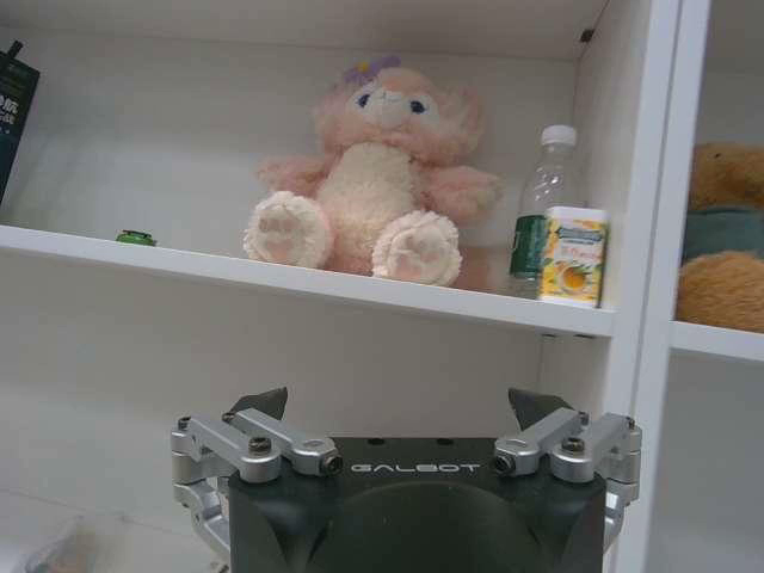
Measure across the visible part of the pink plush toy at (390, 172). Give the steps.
Real size ≈ 22.1 cm
Edge pixels: (285, 158), (498, 187)
Size in the image = √((498 - 285)² + (187 - 158)²) = 215 px
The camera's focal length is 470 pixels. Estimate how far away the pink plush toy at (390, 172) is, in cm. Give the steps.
Depth = focal length · real size / size in the image = 470 · 22.1 / 215 = 48.3 cm
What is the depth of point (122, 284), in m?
0.647
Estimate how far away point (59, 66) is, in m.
0.692
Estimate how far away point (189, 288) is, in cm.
63.2
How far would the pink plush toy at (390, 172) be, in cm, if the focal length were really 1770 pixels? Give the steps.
Depth = focal length · real size / size in the image = 1770 · 22.1 / 215 = 181.9 cm
